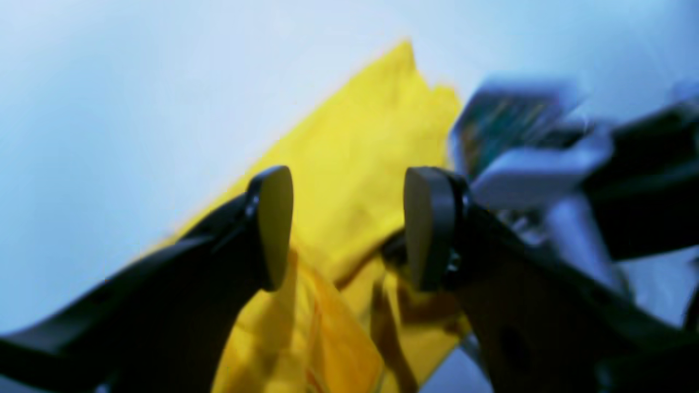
Prompt: Estimate depth: point (411, 350). A rough figure will do.
Response: It's roughly 7 inches from the lens.

Prompt: Distance from point (65, 286) to the cloth at (350, 137)? A rough figure will do.
Response: Close to 8 inches.

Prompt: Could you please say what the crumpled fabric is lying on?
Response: The fabric is lying on a pale, greyish-blue surface.

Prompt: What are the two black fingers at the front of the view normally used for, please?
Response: Gripping and picking up objects.

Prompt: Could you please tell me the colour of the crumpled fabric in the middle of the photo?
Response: The crumpled fabric is yellow.

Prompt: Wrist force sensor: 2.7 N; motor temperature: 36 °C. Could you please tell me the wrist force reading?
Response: 2.7 N.

